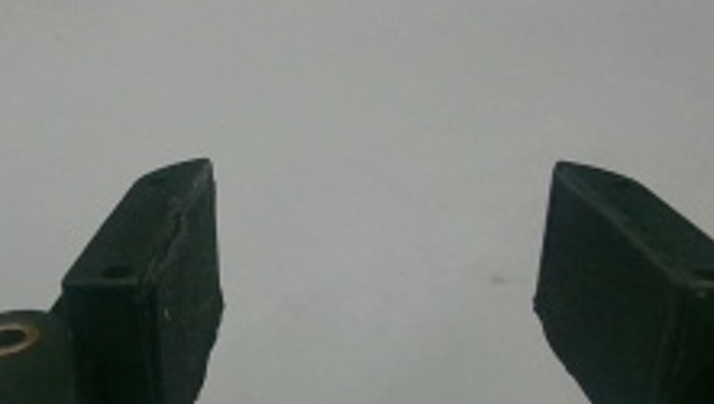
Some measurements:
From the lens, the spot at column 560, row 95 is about 30 centimeters away.
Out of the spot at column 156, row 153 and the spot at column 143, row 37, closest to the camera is the spot at column 156, row 153.
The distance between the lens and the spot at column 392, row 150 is 27 centimeters.
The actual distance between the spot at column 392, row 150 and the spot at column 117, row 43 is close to 15 centimeters.
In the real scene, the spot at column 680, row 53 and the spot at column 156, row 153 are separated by 24 centimeters, point to point.
